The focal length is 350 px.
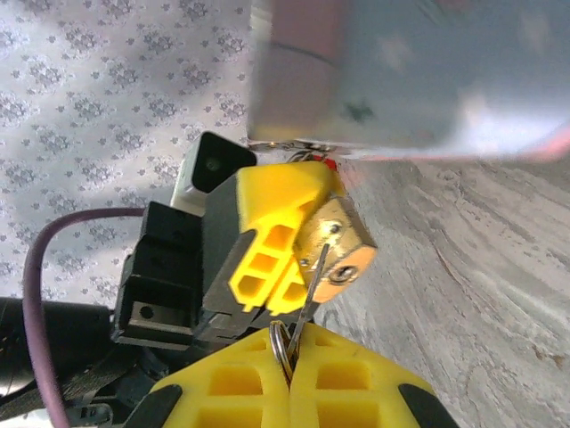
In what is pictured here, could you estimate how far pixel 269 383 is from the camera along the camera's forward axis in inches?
2.56

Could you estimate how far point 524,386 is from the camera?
12.7 centimetres

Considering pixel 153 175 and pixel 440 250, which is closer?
pixel 440 250

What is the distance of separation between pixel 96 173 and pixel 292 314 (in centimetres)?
62.0

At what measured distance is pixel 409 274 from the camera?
0.685 ft

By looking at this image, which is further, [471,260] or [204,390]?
[471,260]

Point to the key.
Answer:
(311, 284)

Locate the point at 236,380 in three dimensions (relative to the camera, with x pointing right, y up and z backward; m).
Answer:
(-0.010, -0.035, -0.073)

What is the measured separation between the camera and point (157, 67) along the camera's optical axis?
2.067ft

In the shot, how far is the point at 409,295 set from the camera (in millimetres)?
210

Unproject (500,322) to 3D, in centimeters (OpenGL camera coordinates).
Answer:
(8.5, -4.3, -13.7)

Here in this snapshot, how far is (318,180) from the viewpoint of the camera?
13.4 cm

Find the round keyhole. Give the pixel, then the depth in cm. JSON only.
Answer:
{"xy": [343, 272], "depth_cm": 11.7}

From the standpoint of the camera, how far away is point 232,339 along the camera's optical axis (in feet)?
0.509

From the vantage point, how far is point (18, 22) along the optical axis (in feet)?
1.919

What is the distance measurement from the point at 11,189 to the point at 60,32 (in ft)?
0.965

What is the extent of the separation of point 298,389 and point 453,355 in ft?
0.453

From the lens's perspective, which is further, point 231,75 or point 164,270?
point 231,75

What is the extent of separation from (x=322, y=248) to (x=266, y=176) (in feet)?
0.136

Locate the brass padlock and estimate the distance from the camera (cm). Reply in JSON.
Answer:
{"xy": [330, 240], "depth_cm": 11.9}
